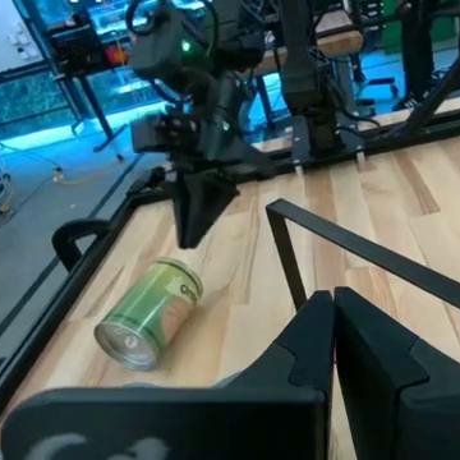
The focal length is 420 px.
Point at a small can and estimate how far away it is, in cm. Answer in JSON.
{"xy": [136, 331], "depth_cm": 38.7}
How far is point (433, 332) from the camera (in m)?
0.371
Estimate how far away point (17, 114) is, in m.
4.653
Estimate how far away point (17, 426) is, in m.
0.036
